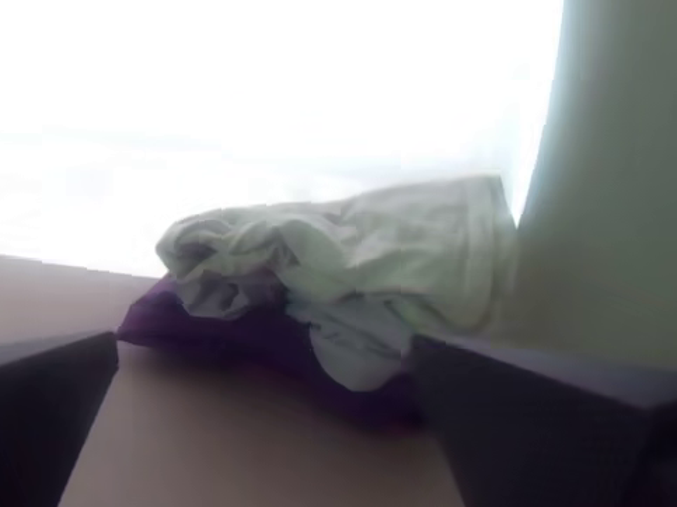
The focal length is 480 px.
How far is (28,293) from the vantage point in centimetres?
41.7

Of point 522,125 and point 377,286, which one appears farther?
point 522,125

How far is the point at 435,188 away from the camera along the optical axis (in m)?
0.41

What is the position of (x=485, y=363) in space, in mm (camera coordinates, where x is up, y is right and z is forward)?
(-20, 26, 82)

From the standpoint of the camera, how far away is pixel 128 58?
595 millimetres

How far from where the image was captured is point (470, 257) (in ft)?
1.08

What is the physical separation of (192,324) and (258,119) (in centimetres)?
39.8

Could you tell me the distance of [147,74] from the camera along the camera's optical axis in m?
0.61

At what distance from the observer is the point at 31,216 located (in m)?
0.63

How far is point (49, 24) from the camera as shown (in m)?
0.54

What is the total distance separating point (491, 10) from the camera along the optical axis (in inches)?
27.53

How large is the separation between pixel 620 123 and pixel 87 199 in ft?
3.04

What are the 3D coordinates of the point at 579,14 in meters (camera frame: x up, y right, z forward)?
(0.411, 0.449, 0.709)

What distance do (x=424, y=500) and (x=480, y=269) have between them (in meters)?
0.16

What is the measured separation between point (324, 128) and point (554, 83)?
424 millimetres

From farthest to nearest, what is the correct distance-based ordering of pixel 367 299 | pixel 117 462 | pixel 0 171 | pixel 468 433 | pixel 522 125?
pixel 522 125 > pixel 0 171 > pixel 367 299 > pixel 117 462 > pixel 468 433

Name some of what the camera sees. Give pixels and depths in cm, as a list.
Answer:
- light cloth (379, 245): 33.6 cm

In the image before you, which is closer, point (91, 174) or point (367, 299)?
point (367, 299)
